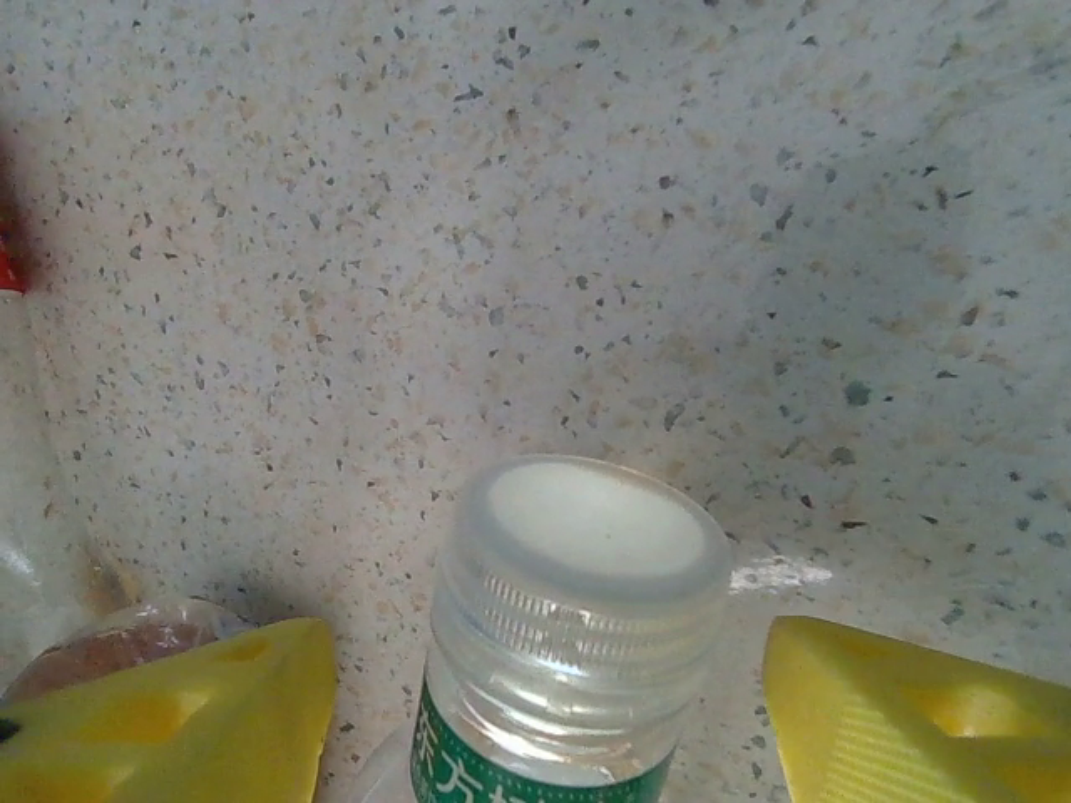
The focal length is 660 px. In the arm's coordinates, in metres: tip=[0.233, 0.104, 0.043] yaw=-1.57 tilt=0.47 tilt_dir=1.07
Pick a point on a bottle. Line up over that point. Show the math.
Bottle: pixel (581, 584)
Spot straight below the gripper: (547, 651)
Gap right in the picture ≈ 0.009 m
Gap up in the picture ≈ 0.017 m
Picture right, in the arm's axes = (cos(yaw), sin(yaw)) = (cos(-1.57), sin(-1.57)) = (0.001, -1.000)
Picture up, in the arm's axes = (-sin(yaw), cos(yaw)) = (1.000, 0.001)
Move = gap right · picture right + gap up · picture up = 0.009 · (0.001, -1.000) + 0.017 · (1.000, 0.001) = (0.017, -0.009) m
Goal = tip + move = (0.233, 0.104) + (0.017, -0.009) = (0.250, 0.095) m
Distance to move = √(0.017² + (-0.009)²) = 0.019 m
Lined up before the move (within 0.02 m)? 0.019 < 0.02, so yes
